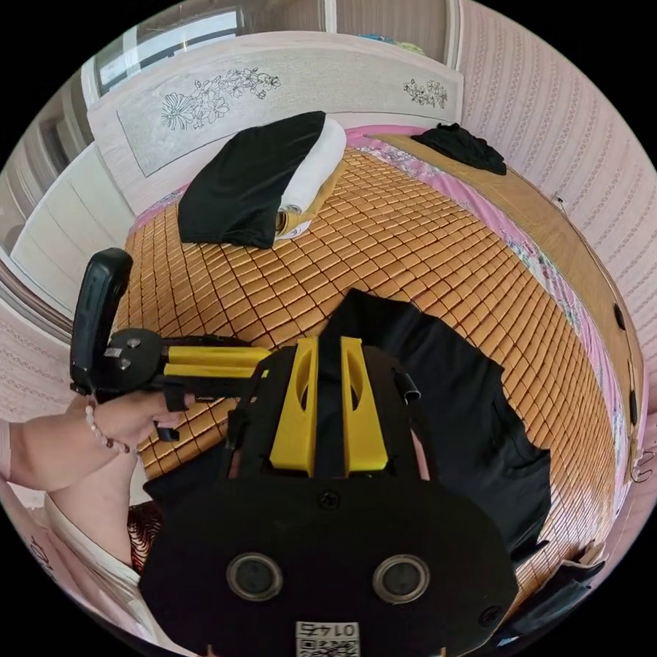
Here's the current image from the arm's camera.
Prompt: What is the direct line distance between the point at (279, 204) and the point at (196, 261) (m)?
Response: I get 0.221 m.

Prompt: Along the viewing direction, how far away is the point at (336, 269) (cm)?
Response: Roughly 35.1 cm.

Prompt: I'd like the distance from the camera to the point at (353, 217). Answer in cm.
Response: Depth: 41.8 cm.

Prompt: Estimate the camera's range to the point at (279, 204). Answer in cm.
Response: Depth: 30.8 cm.

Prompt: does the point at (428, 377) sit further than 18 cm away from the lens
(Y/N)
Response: Y

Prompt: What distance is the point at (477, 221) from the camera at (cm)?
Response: It's about 43.9 cm away.

